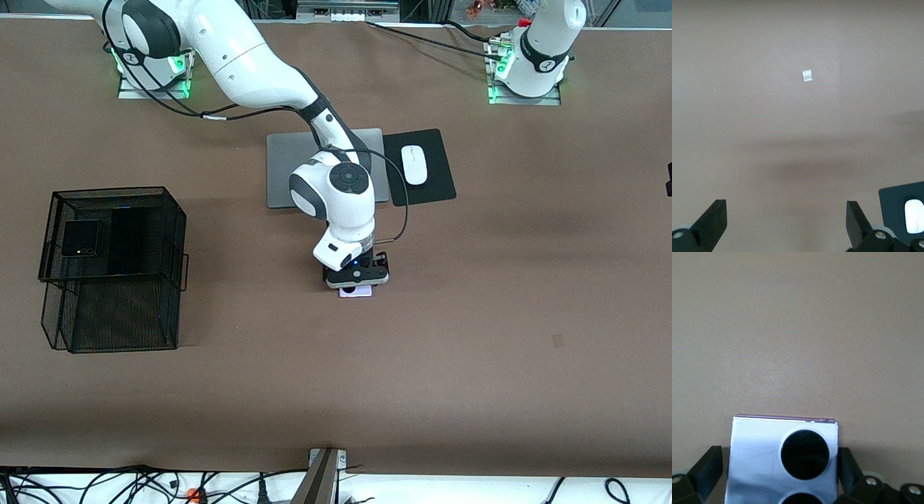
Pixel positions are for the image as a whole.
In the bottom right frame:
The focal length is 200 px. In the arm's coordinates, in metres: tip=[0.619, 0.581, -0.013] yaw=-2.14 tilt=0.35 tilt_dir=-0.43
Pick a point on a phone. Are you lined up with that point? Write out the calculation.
Phone: at (763, 452)
Going straight down, the gripper lands at: (782, 452)
Offset right in the image: about -0.012 m
Offset up in the image: about 0.003 m
Image right, in the arm's axes = (cos(yaw), sin(yaw)) = (cos(-2.14), sin(-2.14)) = (-0.539, -0.842)
Image up, in the arm's axes = (-sin(yaw), cos(yaw)) = (0.842, -0.539)
Move = offset right * image right + offset up * image up = -0.012 * (-0.539, -0.842) + 0.003 * (0.842, -0.539) = (0.009, 0.008) m
New position = tip + move = (0.619, 0.581) + (0.009, 0.008) = (0.628, 0.589) m
Length of the move = sqrt(0.009^2 + 0.008^2) = 0.012 m
Lined up (within 0.02 m)? 0.012 < 0.02, so yes
